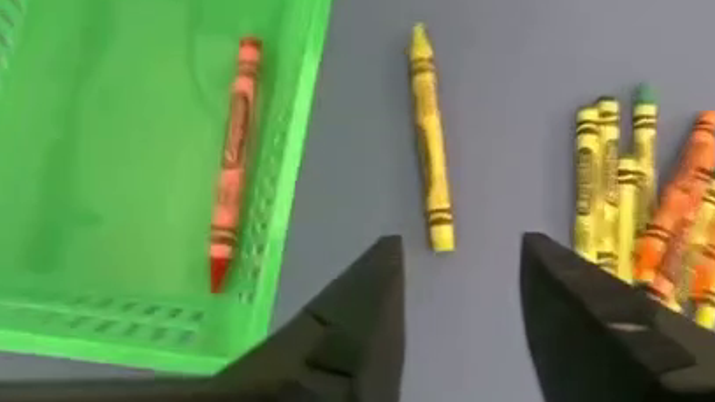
Question: Which side of the single yellow crayon at [429, 137], left or right in the camera view, faces away from the orange crayon at [234, 160]?
Answer: Right

Question: Interpolating halfway from the single yellow crayon at [429, 137] toward the orange crayon at [234, 160], is the new point to the right or left of where you started?
Answer: Left

